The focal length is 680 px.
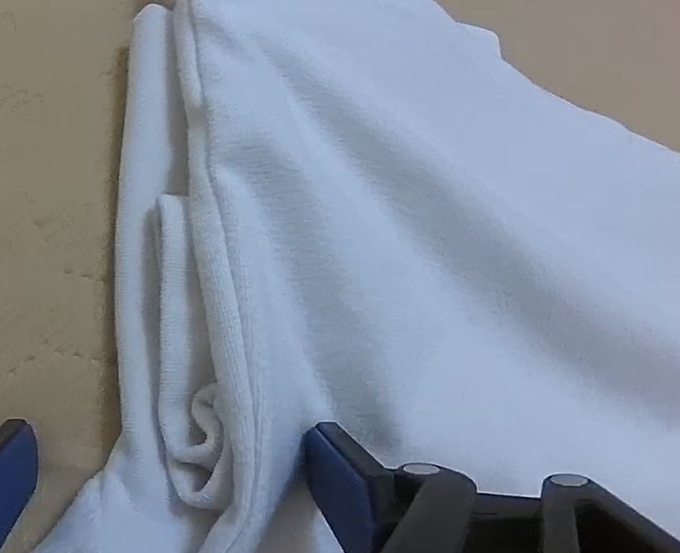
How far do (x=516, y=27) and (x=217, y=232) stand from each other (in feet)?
0.894

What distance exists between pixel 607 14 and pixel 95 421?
468 millimetres

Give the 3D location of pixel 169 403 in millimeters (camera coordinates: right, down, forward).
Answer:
(-41, 32, 163)

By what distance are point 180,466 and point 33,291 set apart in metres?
0.064

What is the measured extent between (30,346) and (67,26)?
0.119 metres

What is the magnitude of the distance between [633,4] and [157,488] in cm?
54.6

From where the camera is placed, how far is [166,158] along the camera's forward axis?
18.9 centimetres

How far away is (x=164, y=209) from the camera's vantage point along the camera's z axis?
17.8 centimetres

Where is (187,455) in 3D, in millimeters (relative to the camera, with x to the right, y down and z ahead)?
(-36, 44, 162)

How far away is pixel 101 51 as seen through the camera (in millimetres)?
220

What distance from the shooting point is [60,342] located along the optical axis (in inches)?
6.81

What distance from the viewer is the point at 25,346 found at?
0.168m

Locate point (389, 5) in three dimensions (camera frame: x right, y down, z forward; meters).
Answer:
(0.024, -0.109, 0.265)

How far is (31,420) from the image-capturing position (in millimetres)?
160

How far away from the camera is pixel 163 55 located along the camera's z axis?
0.209 meters

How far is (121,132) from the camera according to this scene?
210mm

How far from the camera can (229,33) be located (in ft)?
0.666
